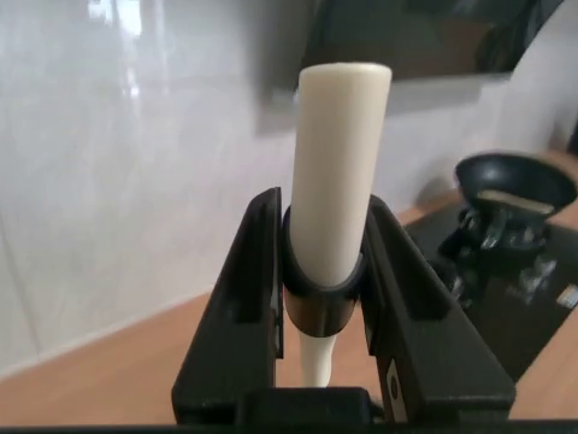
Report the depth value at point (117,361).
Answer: 61.6 cm
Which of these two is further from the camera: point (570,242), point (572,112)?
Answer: point (572,112)
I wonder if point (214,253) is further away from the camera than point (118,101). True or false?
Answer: true
